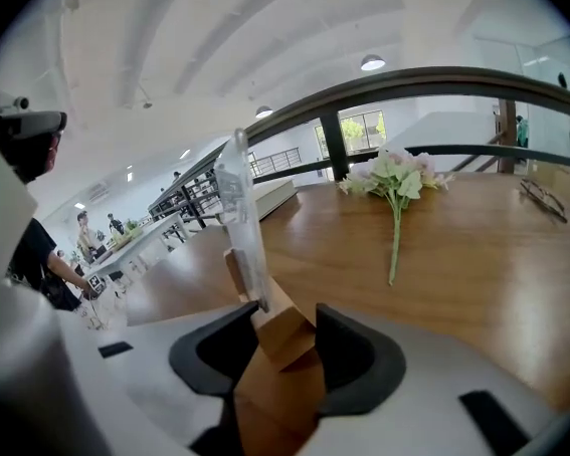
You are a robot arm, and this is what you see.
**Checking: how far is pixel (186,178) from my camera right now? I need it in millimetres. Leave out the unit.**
1077

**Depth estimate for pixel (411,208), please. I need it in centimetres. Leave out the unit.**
19.3

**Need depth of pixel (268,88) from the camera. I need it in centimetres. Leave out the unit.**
403.1

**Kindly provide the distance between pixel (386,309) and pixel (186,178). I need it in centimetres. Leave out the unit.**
139.1

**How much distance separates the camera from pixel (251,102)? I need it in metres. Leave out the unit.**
4.453

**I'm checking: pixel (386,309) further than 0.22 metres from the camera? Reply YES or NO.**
NO

